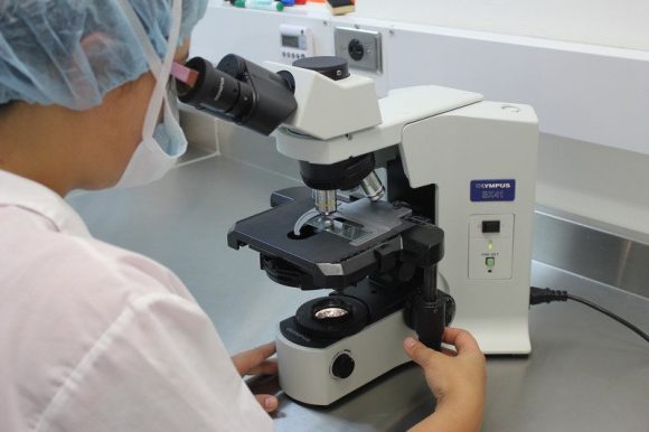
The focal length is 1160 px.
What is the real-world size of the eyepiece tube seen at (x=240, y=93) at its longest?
13 cm.
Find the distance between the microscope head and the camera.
128 cm.
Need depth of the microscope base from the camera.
140 cm.
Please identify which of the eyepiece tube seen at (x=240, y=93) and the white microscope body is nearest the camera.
The eyepiece tube.
